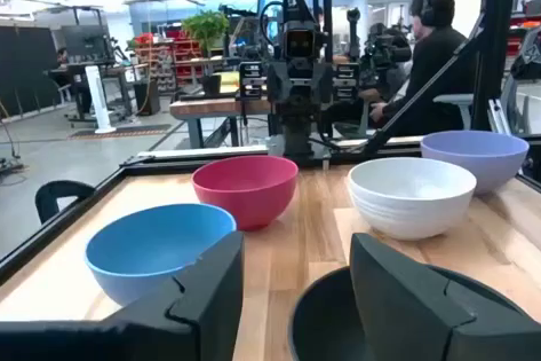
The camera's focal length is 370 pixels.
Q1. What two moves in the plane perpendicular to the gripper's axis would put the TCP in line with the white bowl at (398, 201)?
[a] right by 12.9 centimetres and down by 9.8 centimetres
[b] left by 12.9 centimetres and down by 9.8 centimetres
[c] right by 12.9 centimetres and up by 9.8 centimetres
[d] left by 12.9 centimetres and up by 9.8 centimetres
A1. [a] right by 12.9 centimetres and down by 9.8 centimetres

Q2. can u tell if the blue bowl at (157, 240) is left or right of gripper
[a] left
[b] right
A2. [a] left

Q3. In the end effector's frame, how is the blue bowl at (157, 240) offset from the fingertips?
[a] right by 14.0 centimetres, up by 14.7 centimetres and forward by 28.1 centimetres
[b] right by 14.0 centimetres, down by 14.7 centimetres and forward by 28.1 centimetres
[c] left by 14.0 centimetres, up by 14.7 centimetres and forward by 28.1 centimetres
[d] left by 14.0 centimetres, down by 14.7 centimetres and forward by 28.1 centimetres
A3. [d] left by 14.0 centimetres, down by 14.7 centimetres and forward by 28.1 centimetres

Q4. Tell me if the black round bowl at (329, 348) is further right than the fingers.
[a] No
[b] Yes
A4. [b] Yes

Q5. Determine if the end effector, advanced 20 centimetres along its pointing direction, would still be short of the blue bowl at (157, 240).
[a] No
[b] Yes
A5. [b] Yes

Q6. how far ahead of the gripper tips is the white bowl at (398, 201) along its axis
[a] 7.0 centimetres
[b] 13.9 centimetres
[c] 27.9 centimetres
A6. [c] 27.9 centimetres

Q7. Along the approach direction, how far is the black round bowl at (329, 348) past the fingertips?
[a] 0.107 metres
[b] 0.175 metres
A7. [a] 0.107 metres

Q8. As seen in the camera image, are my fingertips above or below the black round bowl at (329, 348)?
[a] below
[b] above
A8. [b] above

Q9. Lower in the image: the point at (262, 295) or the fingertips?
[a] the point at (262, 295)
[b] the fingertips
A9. [a] the point at (262, 295)

